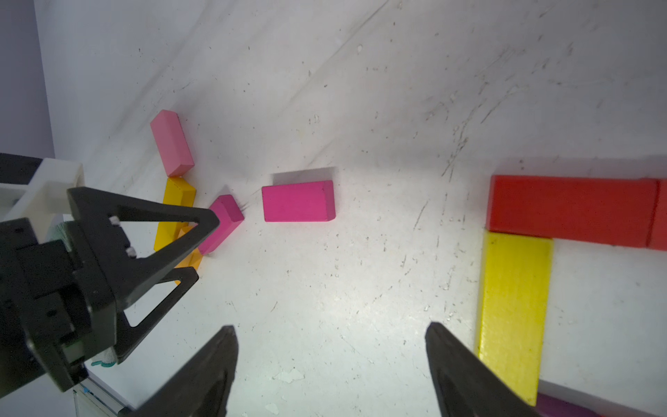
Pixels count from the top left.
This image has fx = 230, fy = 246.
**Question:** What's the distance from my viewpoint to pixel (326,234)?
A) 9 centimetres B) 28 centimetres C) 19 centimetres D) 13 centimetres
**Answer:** C) 19 centimetres

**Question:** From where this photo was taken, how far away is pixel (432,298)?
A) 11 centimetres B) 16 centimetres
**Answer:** B) 16 centimetres

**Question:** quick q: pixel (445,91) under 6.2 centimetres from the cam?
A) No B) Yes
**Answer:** A) No

